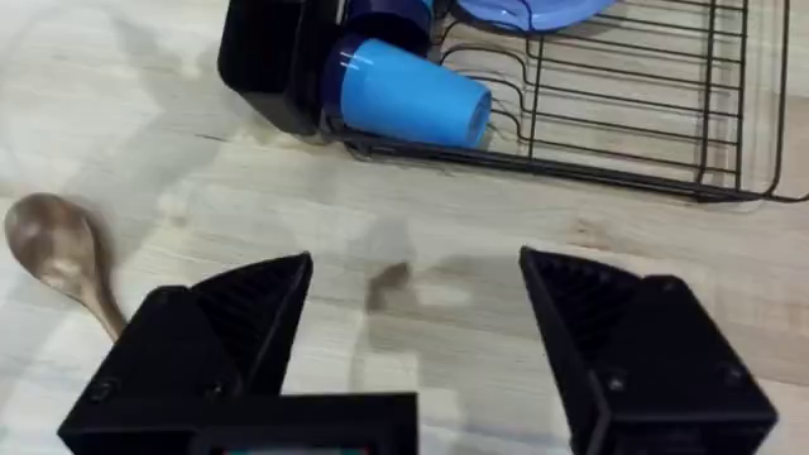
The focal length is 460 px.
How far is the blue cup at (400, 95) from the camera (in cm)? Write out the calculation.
Real span ≈ 13.3 cm
Edge pixels: (324, 70), (486, 124)
Span in pixels = √((486 − 324)² + (124 − 70)²) = 171 px
Distance from the camera = focal length × real span ÷ span in pixels = 460 × 13.3 ÷ 171 = 35.8 cm
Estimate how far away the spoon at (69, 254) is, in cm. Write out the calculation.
Real span ≈ 12.0 cm
Edge pixels: (17, 202), (112, 297)
Span in pixels = √((112 − 17)² + (297 − 202)²) = 134 px
Distance from the camera = focal length × real span ÷ span in pixels = 460 × 12.0 ÷ 134 = 41.2 cm
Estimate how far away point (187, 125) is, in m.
0.450
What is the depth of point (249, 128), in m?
0.449
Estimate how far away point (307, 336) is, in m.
0.421
